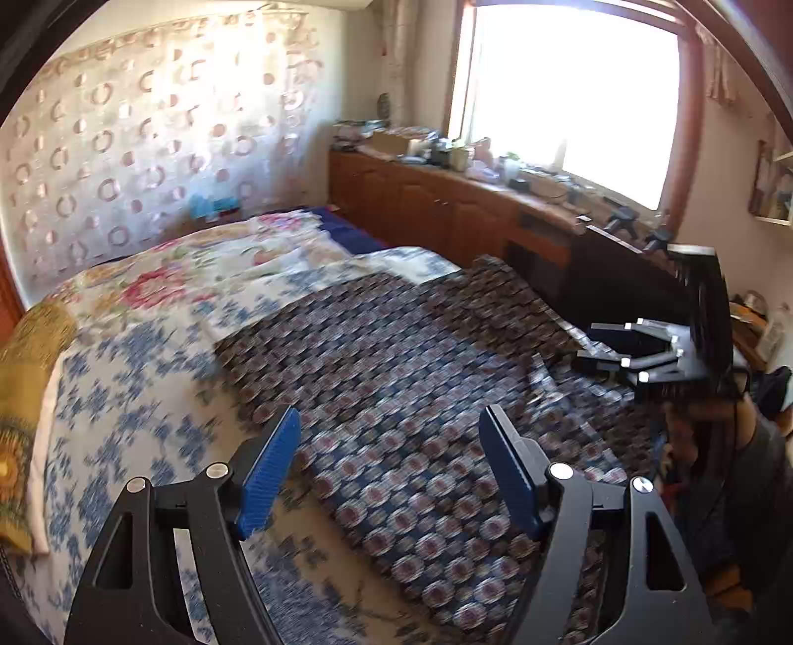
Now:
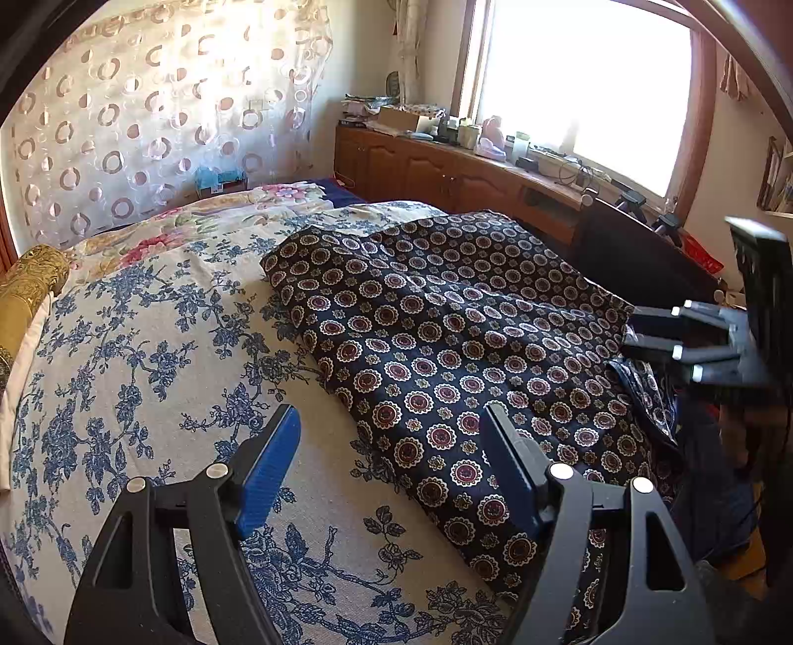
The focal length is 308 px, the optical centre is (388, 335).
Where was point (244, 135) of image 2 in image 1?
[237, 162]
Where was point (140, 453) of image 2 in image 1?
hidden
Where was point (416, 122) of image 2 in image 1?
[407, 146]
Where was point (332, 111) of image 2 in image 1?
[324, 135]
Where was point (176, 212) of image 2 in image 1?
[174, 244]
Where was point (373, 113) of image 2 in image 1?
[365, 137]
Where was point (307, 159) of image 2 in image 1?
[300, 184]
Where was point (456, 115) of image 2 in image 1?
[447, 137]
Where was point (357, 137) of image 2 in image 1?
[350, 162]
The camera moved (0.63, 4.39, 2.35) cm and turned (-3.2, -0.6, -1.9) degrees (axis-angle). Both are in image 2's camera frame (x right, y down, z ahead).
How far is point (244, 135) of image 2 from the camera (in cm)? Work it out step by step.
Same point in image 1: (237, 162)
Lens distortion: too large to triangulate
Depth ≈ 148.0 cm
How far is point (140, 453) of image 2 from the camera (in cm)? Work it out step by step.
Same point in image 1: hidden, so can't triangulate
Depth ≈ 12.7 cm
